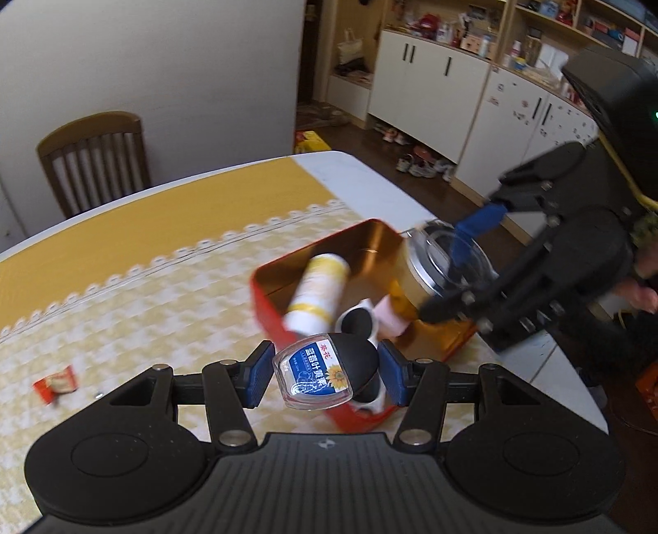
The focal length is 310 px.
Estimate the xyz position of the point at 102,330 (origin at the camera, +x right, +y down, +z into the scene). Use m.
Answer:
(-0.259, 0.065, 0.284)

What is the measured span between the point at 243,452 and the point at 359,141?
2.561 m

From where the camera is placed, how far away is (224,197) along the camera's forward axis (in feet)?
1.499

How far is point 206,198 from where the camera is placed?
0.453 meters

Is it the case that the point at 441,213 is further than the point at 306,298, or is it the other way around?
the point at 441,213

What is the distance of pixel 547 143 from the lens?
50.63 inches

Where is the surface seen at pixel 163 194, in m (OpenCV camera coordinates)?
(-0.270, -0.132, 0.450)

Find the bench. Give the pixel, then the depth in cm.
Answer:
(370,180), 54.2 cm

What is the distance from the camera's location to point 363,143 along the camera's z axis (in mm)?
2317

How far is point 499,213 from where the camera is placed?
7.22 inches

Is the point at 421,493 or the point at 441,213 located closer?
the point at 421,493

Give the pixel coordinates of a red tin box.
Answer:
(269,314)

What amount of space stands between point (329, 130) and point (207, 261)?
2389 mm

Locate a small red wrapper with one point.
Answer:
[56,384]

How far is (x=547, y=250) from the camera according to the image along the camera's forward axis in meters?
0.116

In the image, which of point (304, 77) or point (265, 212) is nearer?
point (265, 212)

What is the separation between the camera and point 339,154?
601 millimetres

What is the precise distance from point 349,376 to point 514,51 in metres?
2.150

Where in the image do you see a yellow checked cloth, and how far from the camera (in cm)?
(144, 296), 32.3 cm

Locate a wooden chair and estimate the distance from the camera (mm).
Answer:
[95, 158], 788 mm

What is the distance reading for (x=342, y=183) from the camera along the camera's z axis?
20.62 inches

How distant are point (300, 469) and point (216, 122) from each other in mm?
1245
